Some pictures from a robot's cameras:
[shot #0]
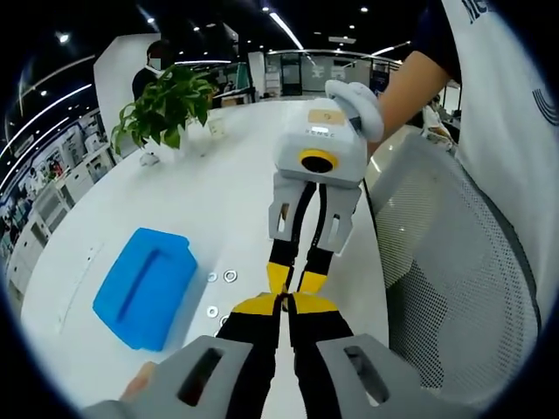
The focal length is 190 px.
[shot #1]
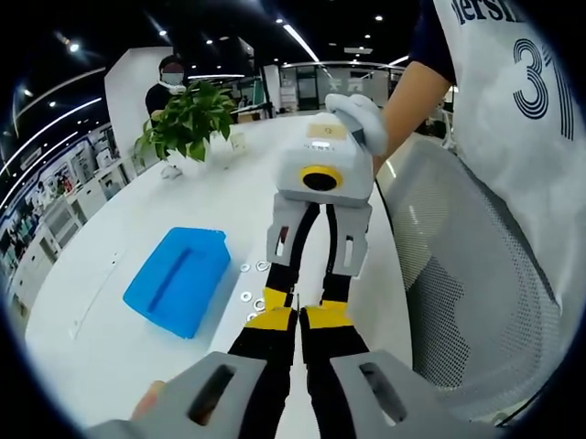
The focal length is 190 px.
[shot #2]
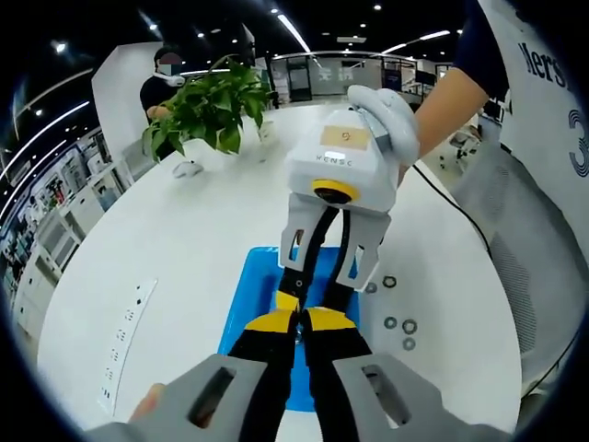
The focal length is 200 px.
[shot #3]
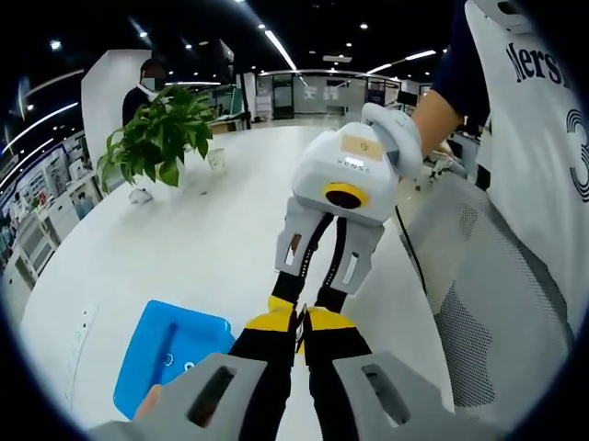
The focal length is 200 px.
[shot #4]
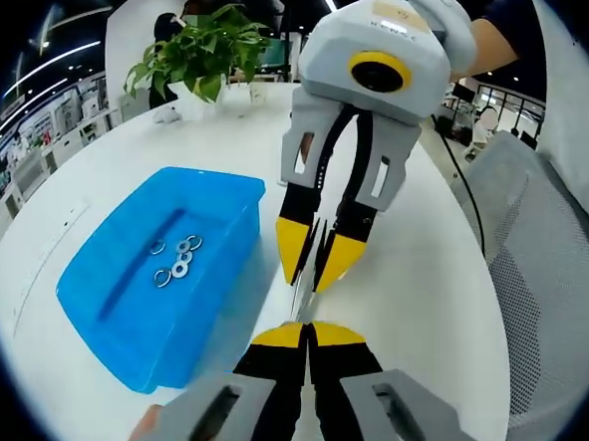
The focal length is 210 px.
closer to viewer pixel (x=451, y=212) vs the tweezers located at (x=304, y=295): the tweezers located at (x=304, y=295)
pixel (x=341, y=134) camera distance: 43 centimeters
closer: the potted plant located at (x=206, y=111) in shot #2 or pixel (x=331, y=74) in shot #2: the potted plant located at (x=206, y=111) in shot #2
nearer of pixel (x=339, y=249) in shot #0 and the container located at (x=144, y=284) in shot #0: pixel (x=339, y=249) in shot #0
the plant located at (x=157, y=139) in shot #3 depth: 32 centimeters
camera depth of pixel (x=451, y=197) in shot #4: 27 centimeters
